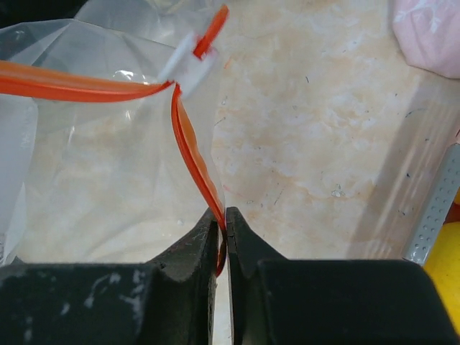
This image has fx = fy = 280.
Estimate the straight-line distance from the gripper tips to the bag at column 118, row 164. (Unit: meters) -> roughly 0.250 m
